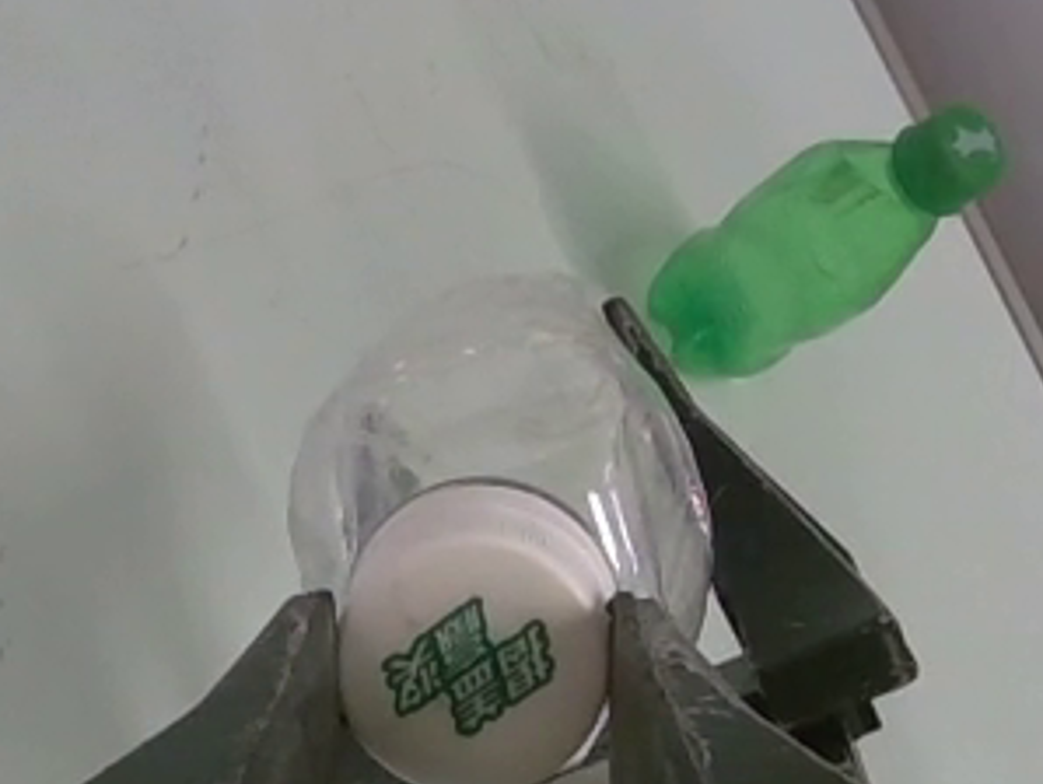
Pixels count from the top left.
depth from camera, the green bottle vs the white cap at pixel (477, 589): farther
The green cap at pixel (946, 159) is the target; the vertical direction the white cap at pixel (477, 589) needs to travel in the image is up.
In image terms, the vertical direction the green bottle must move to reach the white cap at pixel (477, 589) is down.
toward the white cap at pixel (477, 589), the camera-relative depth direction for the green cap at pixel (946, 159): closer
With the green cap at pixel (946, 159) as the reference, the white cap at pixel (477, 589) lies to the left in the picture.
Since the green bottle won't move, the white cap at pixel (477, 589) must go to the right in the image to meet it.
